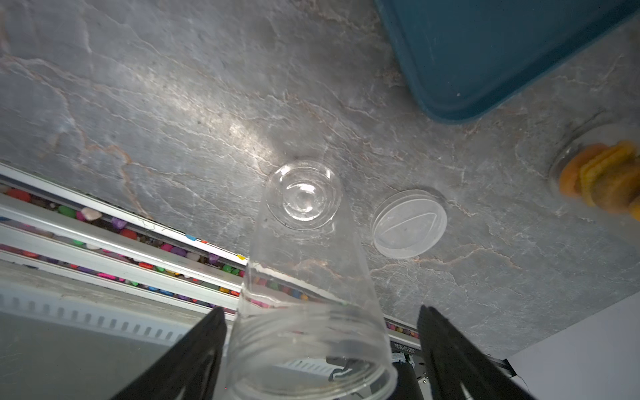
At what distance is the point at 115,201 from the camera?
164mm

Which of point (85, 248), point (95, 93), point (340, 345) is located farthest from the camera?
point (85, 248)

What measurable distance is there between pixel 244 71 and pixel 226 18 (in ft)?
0.078

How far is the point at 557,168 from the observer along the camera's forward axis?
18.7cm

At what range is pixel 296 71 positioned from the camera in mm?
132

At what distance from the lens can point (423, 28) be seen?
12.6cm

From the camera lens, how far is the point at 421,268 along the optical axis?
24.0 cm

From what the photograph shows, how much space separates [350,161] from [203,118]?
0.101m

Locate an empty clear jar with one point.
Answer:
(304, 277)

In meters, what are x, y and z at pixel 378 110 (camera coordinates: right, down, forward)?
(0.038, -0.052, 0.148)

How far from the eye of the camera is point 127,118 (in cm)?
13.6

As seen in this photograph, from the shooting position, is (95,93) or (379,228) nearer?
(95,93)

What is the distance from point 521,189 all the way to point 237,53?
24.5cm

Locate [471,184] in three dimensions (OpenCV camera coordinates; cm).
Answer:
(12.6, -0.8, 18.9)

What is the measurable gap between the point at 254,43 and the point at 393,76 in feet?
0.273

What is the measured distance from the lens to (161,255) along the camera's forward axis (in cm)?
20.3

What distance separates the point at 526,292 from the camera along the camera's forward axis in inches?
11.45

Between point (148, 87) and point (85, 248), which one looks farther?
point (85, 248)
